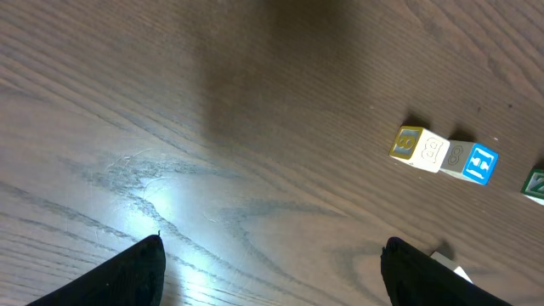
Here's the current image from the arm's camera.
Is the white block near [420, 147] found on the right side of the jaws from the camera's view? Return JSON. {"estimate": true}
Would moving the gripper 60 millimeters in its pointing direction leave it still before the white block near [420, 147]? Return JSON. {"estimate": true}
